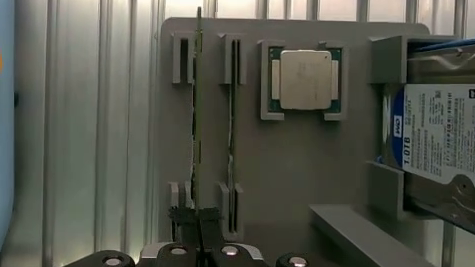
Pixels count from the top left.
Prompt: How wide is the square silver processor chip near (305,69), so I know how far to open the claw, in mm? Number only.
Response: 38

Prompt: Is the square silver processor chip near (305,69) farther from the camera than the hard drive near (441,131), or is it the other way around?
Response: square silver processor chip

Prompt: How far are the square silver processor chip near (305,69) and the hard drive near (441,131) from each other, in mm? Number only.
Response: 93

